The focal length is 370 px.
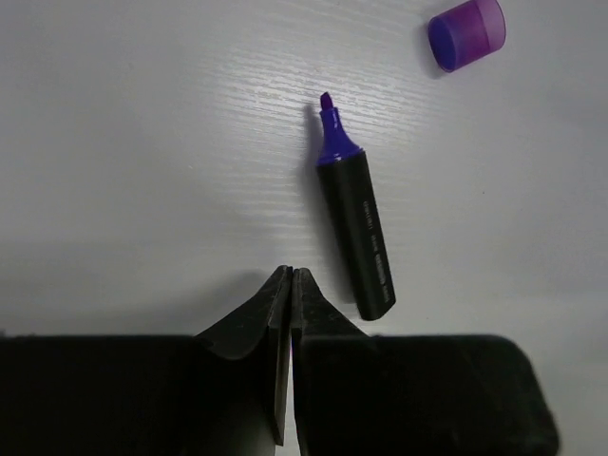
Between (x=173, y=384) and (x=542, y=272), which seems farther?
(x=542, y=272)

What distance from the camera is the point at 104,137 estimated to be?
0.14m

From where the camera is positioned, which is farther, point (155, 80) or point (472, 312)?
point (472, 312)

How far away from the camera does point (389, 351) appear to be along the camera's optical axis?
3.4cm

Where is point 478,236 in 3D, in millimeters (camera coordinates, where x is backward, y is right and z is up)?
(-197, 91, -1)

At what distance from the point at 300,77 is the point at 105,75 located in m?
0.07

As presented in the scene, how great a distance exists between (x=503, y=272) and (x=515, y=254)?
0.040 feet

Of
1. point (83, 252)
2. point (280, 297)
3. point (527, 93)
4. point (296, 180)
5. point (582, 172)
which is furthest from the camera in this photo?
point (582, 172)

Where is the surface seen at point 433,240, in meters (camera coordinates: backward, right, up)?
(-0.188, 0.064, -0.004)

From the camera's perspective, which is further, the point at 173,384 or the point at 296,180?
the point at 296,180

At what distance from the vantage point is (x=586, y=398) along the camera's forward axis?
9.47 inches

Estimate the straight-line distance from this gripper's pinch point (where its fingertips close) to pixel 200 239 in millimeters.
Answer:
39

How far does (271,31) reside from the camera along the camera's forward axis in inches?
5.92

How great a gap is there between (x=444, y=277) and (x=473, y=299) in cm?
2.4

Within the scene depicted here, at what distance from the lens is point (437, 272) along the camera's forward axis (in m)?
0.19

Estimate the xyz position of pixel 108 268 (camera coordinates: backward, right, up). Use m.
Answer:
(-0.141, -0.075, -0.013)

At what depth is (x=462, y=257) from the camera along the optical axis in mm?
195

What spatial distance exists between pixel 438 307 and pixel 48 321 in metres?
0.17

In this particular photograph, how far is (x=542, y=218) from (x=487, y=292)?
0.05 metres

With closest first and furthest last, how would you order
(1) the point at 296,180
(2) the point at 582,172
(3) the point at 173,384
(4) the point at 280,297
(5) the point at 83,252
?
(3) the point at 173,384 → (4) the point at 280,297 → (5) the point at 83,252 → (1) the point at 296,180 → (2) the point at 582,172

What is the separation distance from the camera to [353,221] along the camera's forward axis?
6.18 inches

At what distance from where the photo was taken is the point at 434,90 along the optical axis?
0.18m

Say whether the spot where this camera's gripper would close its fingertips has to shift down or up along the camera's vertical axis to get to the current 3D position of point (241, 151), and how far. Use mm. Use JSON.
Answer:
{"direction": "up", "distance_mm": 50}

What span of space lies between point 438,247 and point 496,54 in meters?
0.10

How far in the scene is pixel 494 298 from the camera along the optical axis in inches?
8.09

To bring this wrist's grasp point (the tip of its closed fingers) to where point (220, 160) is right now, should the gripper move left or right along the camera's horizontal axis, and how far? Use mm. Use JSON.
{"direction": "left", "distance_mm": 29}

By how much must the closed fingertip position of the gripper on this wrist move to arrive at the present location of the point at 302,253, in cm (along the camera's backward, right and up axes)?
(-1.6, 0.4, 0.7)
